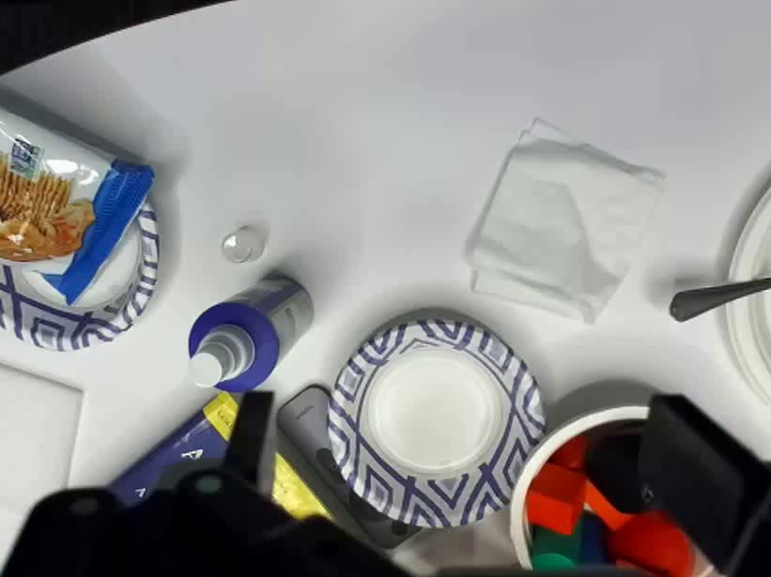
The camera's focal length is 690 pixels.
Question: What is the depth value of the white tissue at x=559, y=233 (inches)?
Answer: 18.9

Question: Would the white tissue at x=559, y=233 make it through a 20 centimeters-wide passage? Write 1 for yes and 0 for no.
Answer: 1

